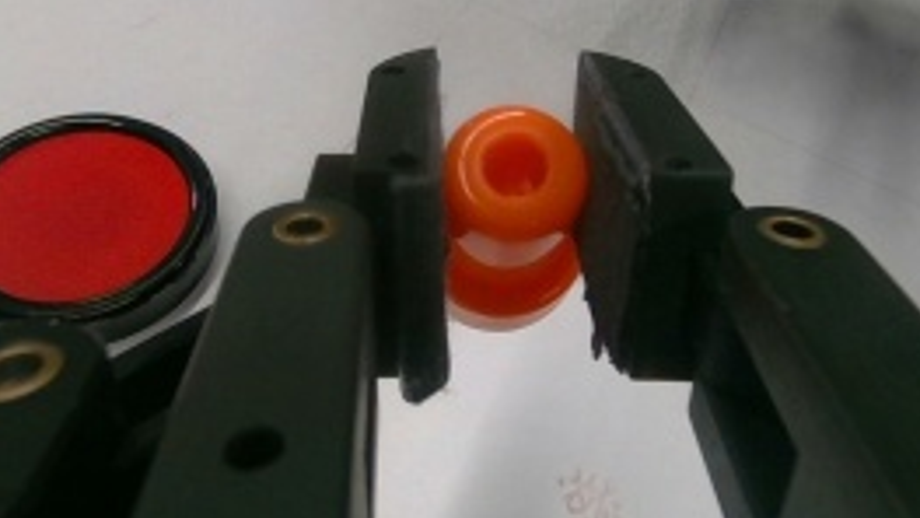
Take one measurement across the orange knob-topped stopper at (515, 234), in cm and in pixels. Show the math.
Real size ≈ 3.1 cm
Endpoints: (515, 110), (515, 327)
Size in the image = 327 - 110 = 217 px
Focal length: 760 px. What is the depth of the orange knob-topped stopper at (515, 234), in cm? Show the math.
Distance from the camera = focal length · real size / size in the image = 760 · 3.1 / 217 = 10.9 cm
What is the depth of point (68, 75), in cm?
24.1
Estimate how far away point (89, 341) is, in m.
0.063
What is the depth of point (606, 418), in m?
0.199
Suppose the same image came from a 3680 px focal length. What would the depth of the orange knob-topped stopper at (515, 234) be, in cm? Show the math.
Distance from the camera = focal length · real size / size in the image = 3680 · 3.1 / 217 = 52.6 cm
